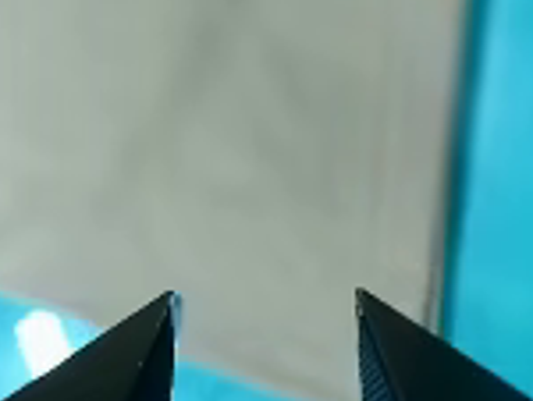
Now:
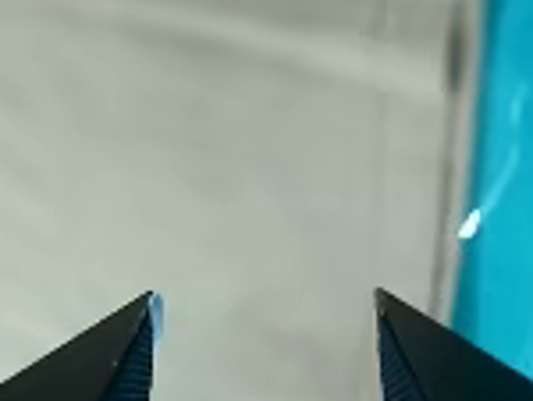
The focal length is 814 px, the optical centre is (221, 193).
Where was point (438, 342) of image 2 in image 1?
on the gripper
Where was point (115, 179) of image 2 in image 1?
out of view
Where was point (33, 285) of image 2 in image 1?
[80, 75]
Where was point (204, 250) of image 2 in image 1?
out of view
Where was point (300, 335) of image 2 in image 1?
[386, 77]
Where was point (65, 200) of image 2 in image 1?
out of view
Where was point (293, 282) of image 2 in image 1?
out of view
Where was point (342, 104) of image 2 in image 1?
out of view
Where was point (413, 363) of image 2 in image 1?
on the gripper
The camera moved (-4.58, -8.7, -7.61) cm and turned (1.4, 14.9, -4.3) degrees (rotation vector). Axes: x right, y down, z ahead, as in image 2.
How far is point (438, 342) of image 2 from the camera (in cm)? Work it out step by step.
Match in image 1: it moves with the camera, so can't triangulate
Estimated depth ≈ 14.4 cm
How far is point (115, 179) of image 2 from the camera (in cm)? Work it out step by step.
Match in image 1: out of view, so can't triangulate
Estimated depth ≈ 32.9 cm
